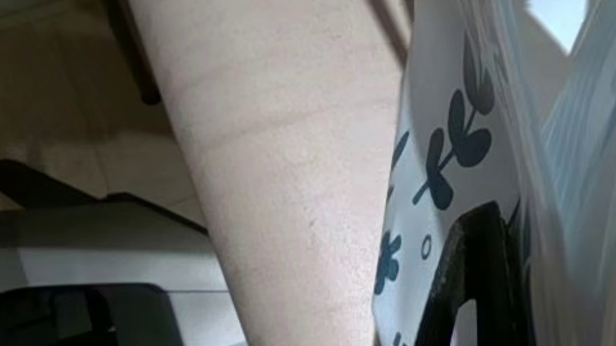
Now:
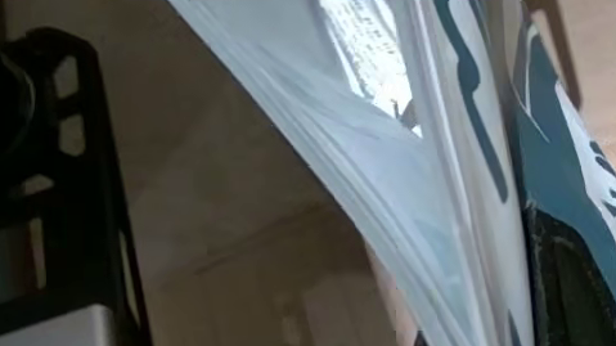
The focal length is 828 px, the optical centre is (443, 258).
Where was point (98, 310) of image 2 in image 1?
out of view
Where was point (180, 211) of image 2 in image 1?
out of view
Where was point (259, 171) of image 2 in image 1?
out of view
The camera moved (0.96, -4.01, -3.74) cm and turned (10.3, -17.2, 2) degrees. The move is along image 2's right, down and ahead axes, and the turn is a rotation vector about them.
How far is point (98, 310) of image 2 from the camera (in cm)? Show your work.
In image 1: out of view, so can't triangulate
Depth by eye ≈ 49.0 cm
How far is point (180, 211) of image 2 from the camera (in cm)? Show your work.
In image 1: out of view, so can't triangulate
Depth by eye ≈ 140.7 cm
